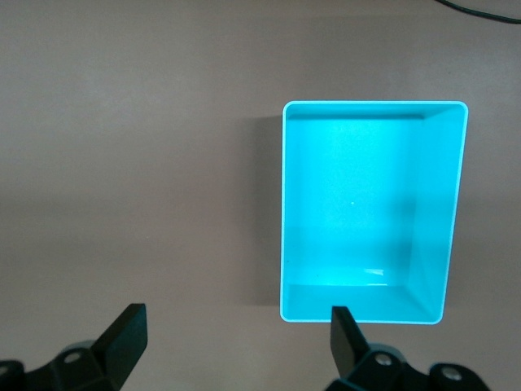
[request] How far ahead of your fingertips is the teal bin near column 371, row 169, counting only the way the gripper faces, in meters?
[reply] About 0.327 m.
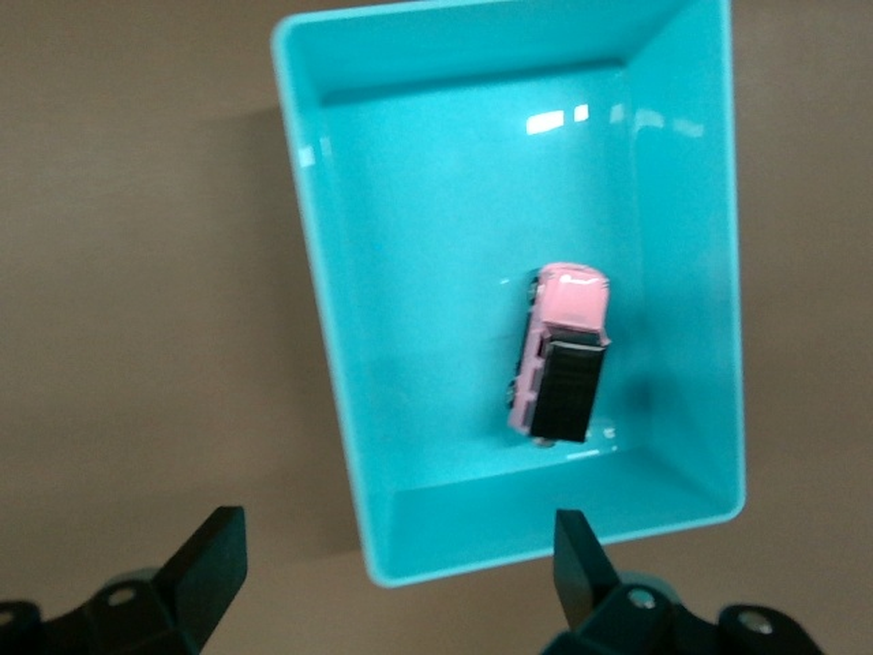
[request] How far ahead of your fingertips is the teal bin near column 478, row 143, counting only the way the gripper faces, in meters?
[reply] About 0.192 m.
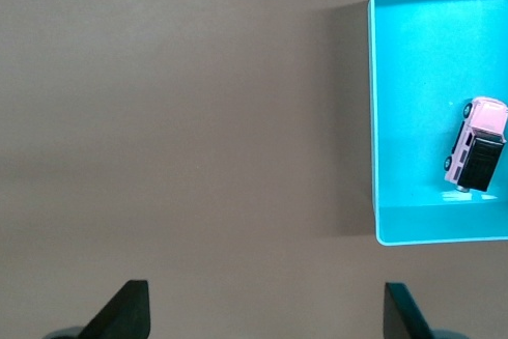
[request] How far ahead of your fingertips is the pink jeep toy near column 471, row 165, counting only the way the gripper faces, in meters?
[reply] About 0.332 m.
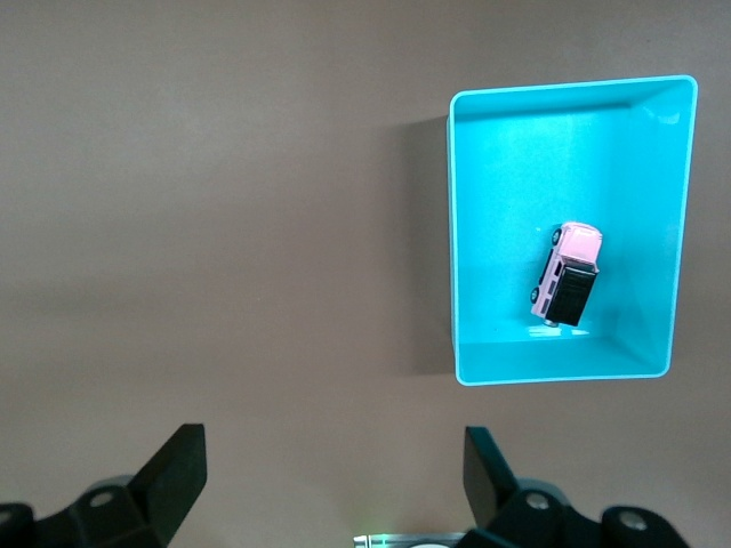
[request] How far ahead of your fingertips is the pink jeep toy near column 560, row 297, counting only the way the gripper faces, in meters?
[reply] About 0.332 m.
